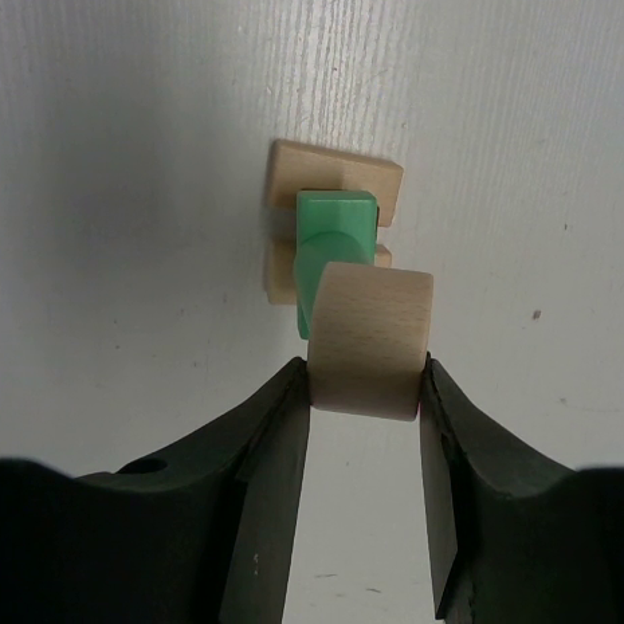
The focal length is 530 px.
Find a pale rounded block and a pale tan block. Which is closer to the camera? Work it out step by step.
Pale rounded block: at (371, 312), depth ≈ 13.8 cm
Pale tan block: at (299, 167), depth ≈ 23.6 cm
Compare the depths: 13.8 < 23.6
Closer: pale rounded block
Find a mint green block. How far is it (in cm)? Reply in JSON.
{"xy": [336, 231], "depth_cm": 20.5}
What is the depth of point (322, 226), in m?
0.203
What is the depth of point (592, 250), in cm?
31.1
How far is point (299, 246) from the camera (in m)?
0.205
